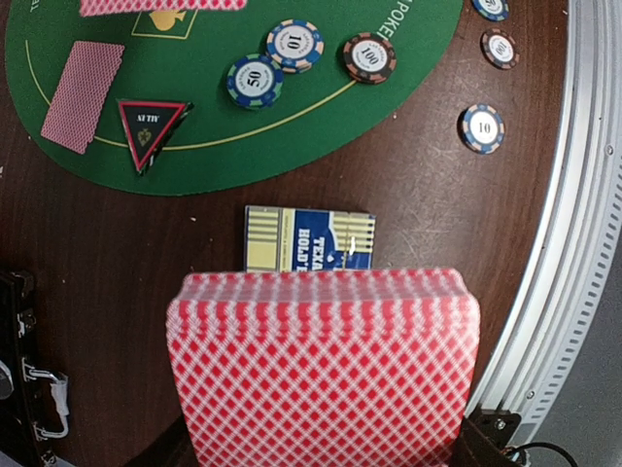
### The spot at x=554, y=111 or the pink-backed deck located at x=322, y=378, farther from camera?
The spot at x=554, y=111

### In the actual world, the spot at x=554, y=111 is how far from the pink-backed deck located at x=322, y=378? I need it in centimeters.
32.2 centimeters

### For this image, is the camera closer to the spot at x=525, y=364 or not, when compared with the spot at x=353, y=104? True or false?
False

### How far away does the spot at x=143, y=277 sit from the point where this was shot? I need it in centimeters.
24.5 centimeters

